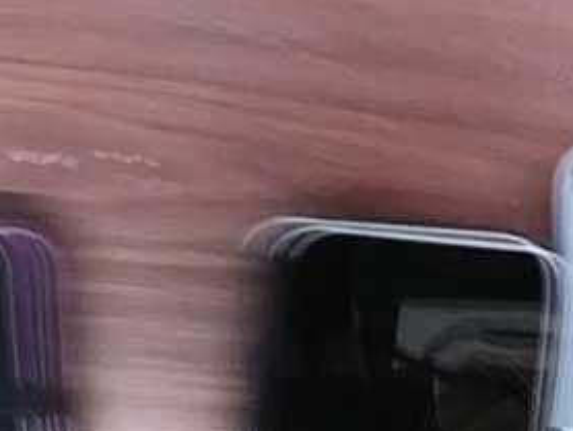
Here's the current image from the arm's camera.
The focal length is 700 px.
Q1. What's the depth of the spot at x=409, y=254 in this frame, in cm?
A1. I'd say 15.2 cm.

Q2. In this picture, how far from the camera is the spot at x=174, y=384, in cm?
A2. Estimated at 16.1 cm.

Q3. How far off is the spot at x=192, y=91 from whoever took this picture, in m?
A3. Somewhere near 0.165 m.

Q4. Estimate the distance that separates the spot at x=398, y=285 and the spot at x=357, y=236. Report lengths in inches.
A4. 0.6 in or so.

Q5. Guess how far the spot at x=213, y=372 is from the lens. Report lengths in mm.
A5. The depth is 161 mm.

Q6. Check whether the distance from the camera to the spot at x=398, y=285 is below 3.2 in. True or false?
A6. False.

